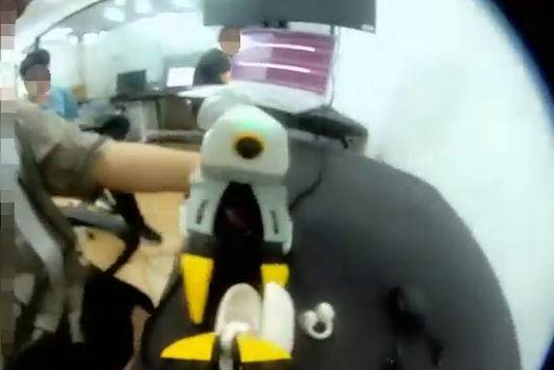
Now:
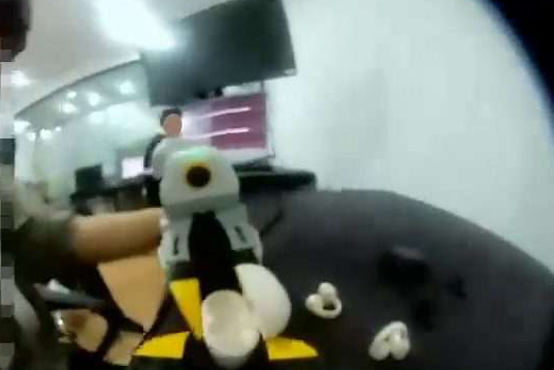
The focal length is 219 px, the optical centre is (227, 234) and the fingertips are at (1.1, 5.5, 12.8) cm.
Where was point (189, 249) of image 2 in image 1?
[214, 221]
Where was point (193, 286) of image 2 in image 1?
[205, 267]
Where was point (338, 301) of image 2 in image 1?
[330, 324]
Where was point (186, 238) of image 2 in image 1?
[214, 206]
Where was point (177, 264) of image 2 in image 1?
[198, 235]
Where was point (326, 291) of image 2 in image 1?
[323, 312]
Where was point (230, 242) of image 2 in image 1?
[263, 228]
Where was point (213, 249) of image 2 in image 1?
[242, 230]
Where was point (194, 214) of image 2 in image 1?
[231, 182]
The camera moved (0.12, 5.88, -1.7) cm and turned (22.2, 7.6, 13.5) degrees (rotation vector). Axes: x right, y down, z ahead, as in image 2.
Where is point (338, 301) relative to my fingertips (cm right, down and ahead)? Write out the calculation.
Same point in image 1: (330, 324)
Lens distortion: large, but it has little effect on this depth
With the camera's turn undone = (330, 324) rotated by (-22.2, -7.6, -13.5) degrees = (349, 405)
Shift in y = 405 - 301 = 104 px
Pixels from centre = 405 - 234 = 171 px
Depth = (focal length * move down - pixels from centre * move ahead) / shift = (219 * 5.88 - 171 * (-1.7)) / 104 = (1287.72 - (-290.7)) / 104 = 1578.42 / 104 = 15.2 cm
Right of the camera: about 8.9 cm
Down from the camera: about 5.3 cm
From the fingertips = (right, down, depth) - fingertips = (8.9, 5.3, 15.2) - (1.1, 5.5, 12.8) = (7.8, -0.2, 2.4) cm
Would the fingertips close on that exact spot? no
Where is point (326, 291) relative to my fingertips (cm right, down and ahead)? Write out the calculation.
Same point in image 1: (323, 312)
Lens distortion: large, but it has little effect on this depth
With the camera's turn undone = (323, 312) rotated by (-22.2, -7.6, -13.5) degrees = (336, 391)
Shift in y = 391 - 291 = 100 px
Pixels from centre = 391 - 234 = 157 px
Depth = (focal length * move down - pixels from centre * move ahead) / shift = (219 * 5.88 - 157 * (-1.7)) / 100 = (1287.72 - (-266.9)) / 100 = 1554.62 / 100 = 15.5 cm
Right of the camera: about 7.8 cm
Down from the camera: about 4.5 cm
From the fingertips = (right, down, depth) - fingertips = (7.8, 4.5, 15.5) - (1.1, 5.5, 12.8) = (6.7, -1.0, 2.7) cm
Would the fingertips close on that exact spot? no
